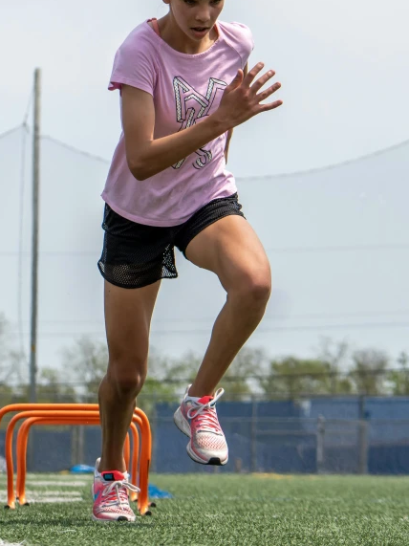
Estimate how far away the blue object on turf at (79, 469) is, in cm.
2809.4
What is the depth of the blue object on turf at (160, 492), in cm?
1375.0
